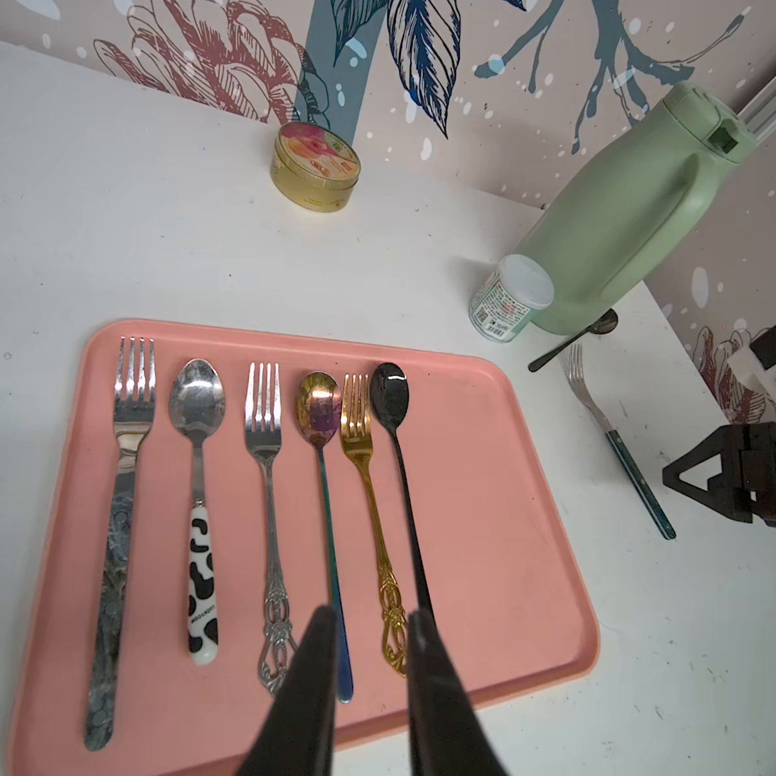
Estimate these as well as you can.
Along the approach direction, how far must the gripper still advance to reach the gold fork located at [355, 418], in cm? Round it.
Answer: roughly 25cm
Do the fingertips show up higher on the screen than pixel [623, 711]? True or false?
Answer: true
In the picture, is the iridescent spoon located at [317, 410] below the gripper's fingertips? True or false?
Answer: false
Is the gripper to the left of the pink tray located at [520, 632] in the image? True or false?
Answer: true
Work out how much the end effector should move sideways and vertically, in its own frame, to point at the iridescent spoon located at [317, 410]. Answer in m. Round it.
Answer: 0.05m to the left; 0.09m down
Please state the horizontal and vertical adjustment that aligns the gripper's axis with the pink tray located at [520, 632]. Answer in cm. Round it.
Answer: 11cm to the right; 22cm down
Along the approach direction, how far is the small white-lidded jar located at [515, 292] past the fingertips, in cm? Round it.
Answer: roughly 38cm
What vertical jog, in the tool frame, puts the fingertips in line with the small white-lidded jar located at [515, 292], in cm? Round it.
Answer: 4cm down
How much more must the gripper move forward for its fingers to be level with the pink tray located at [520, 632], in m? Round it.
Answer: roughly 0.15m
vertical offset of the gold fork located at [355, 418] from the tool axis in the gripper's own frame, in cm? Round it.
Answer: 11cm down
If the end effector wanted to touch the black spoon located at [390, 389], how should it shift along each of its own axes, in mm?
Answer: 13mm to the right; 89mm down; 269mm forward
